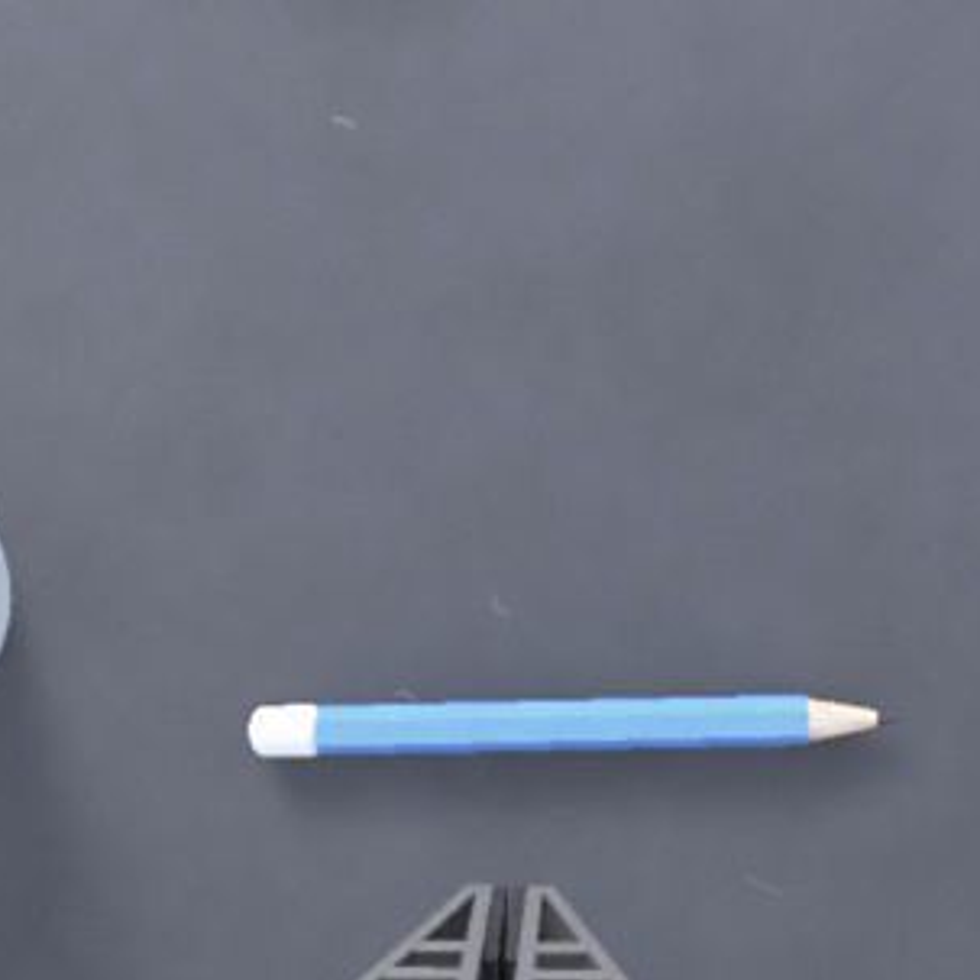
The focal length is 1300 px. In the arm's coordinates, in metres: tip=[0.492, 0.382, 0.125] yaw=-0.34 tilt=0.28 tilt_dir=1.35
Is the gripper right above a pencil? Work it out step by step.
Pencil: pixel (554, 726)
Where the gripper would land: (556, 795)
Gap right in the picture ~ 0.000 m
Gap up in the picture ~ 0.014 m
Picture right, in the arm's axes = (cos(yaw), sin(yaw)) = (cos(-0.34), sin(-0.34)) = (0.943, -0.333)
Picture up, in the arm's axes = (-sin(yaw), cos(yaw)) = (0.333, 0.943)
Move = gap right * picture right + gap up * picture up = 0.000 * (0.943, -0.333) + 0.014 * (0.333, 0.943) = (0.005, 0.013) m
Target = tip + move = (0.492, 0.382) + (0.005, 0.013) = (0.497, 0.395) m
Length of the move = sqrt(0.005**2 + 0.013**2) = 0.014 m
Lined up (within 0.02 m)? 0.014 < 0.02, so yes
